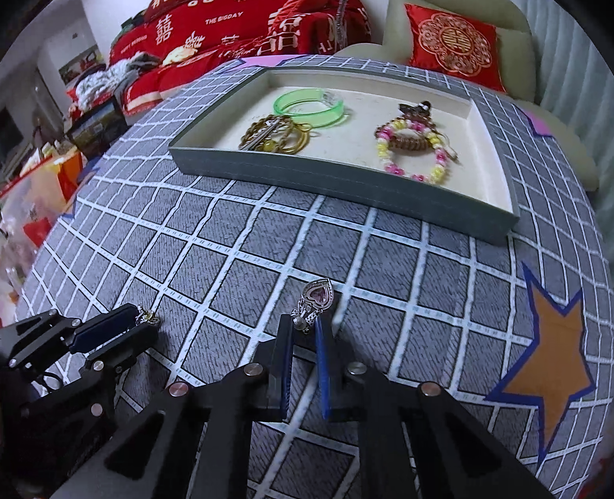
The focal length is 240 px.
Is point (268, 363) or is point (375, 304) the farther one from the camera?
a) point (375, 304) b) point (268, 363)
a) point (375, 304)
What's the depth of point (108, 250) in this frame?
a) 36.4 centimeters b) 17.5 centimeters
b) 17.5 centimeters
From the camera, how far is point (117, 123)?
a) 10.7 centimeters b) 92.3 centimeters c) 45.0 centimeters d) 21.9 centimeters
c) 45.0 centimeters
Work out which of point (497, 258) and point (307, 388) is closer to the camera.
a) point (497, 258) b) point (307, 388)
b) point (307, 388)
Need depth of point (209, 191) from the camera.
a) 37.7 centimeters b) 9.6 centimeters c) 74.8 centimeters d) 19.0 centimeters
d) 19.0 centimeters
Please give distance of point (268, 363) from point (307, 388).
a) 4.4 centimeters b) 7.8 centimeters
a) 4.4 centimeters
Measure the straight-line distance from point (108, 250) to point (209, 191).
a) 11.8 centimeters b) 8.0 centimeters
a) 11.8 centimeters
